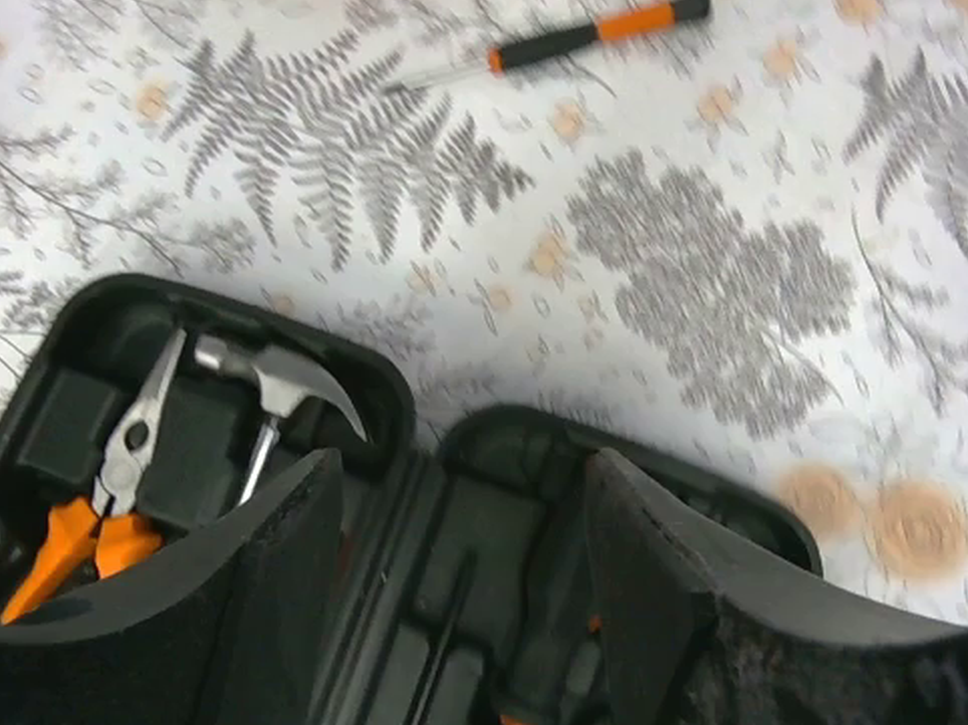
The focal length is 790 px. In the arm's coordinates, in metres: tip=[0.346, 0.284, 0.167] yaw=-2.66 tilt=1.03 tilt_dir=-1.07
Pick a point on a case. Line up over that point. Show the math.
Case: at (501, 482)
Where the gripper would land: (480, 483)
Offset right in the image ≈ 0.008 m
Offset up in the image ≈ 0.000 m
Image right, in the arm's axes = (cos(yaw), sin(yaw)) = (cos(-2.66), sin(-2.66)) = (-0.886, -0.463)
Image up, in the arm's axes = (-sin(yaw), cos(yaw)) = (0.463, -0.886)
Move = offset right × image right + offset up × image up = 0.008 × (-0.886, -0.463) + 0.000 × (0.463, -0.886) = (-0.007, -0.004) m
New position = tip + move = (0.346, 0.284) + (-0.007, -0.004) = (0.339, 0.280) m
Distance to move = √((-0.007)² + (-0.004)²) = 0.008 m
Lined up before the move (within 0.02 m)? 0.008 < 0.02, so yes
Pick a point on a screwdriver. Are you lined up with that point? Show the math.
Screwdriver: at (513, 55)
Where the gripper would land: (480, 483)
Offset right in the image ≈ 0.015 m
Offset up in the image ≈ 0.175 m
Image right, in the arm's axes = (cos(yaw), sin(yaw)) = (cos(-2.66), sin(-2.66)) = (-0.886, -0.463)
Image up, in the arm's axes = (-sin(yaw), cos(yaw)) = (0.463, -0.886)
Move = offset right × image right + offset up × image up = 0.015 × (-0.886, -0.463) + 0.175 × (0.463, -0.886) = (0.068, -0.162) m
New position = tip + move = (0.346, 0.284) + (0.068, -0.162) = (0.414, 0.122) m
Distance to move = √(0.068² + (-0.162)²) = 0.176 m
Lined up (within 0.02 m)? 0.176 ≥ 0.02, so no
